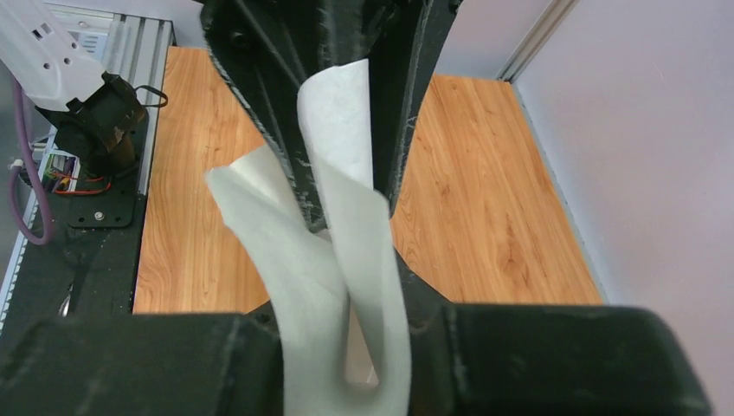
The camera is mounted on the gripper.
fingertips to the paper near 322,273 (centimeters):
5.7
